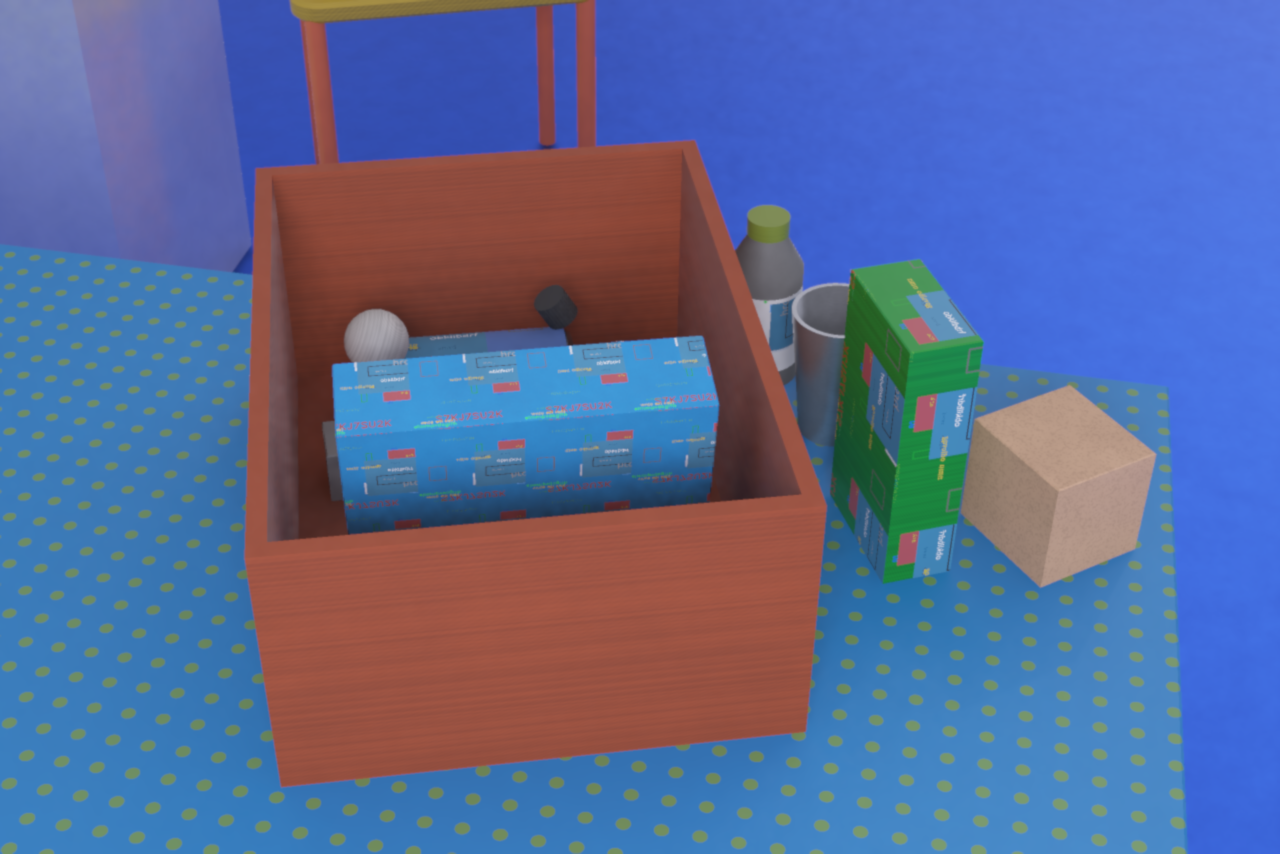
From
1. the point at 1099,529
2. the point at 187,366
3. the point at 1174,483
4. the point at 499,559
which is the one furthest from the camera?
the point at 1174,483

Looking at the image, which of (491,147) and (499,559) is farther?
(491,147)

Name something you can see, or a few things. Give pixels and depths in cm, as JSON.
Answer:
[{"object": "cap", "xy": [555, 307], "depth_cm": 126.0}]

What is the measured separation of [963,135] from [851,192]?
291 mm

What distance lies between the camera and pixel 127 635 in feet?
3.708

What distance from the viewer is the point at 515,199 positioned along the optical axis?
4.193 ft

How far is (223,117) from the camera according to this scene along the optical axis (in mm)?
2718

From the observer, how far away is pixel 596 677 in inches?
40.15

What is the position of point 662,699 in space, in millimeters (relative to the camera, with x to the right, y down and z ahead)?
(13, 153, 1038)

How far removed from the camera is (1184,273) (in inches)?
112.53

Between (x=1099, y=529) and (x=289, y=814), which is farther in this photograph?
(x=1099, y=529)

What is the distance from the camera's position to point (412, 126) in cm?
321.2

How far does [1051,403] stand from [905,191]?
1.900 metres

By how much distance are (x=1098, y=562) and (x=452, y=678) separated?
44.0 centimetres

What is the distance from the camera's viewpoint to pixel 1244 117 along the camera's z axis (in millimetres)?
3268

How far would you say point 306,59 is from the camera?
9.793 ft

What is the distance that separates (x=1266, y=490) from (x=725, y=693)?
5.241 ft

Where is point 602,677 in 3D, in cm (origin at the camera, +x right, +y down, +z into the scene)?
(-2.1, 13.8, 102.0)
